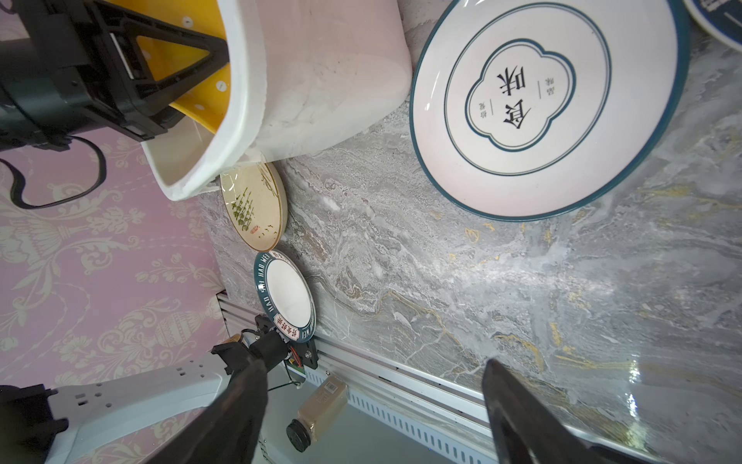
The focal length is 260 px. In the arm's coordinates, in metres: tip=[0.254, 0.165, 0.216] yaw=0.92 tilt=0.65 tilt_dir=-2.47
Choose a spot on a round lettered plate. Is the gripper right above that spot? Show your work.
Round lettered plate: at (547, 89)
Where the gripper would land: (495, 224)
Error right in the picture ≈ 0.024 m
Error up in the picture ≈ 0.109 m
Picture right, in the arm's axes = (cos(yaw), sin(yaw)) = (cos(0.92), sin(0.92)) = (0.606, 0.796)
Picture up, in the arm's axes = (-sin(yaw), cos(yaw)) = (-0.796, 0.606)
Move = error right · picture right + error up · picture up = 0.024 · (0.606, 0.796) + 0.109 · (-0.796, 0.606) = (-0.072, 0.085) m
Target = tip + move = (0.254, 0.165) + (-0.072, 0.085) = (0.182, 0.250) m
Distance to move = √((-0.072)² + 0.085²) = 0.111 m
Lined up (within 0.02 m)? 0.111 ≥ 0.02, so no
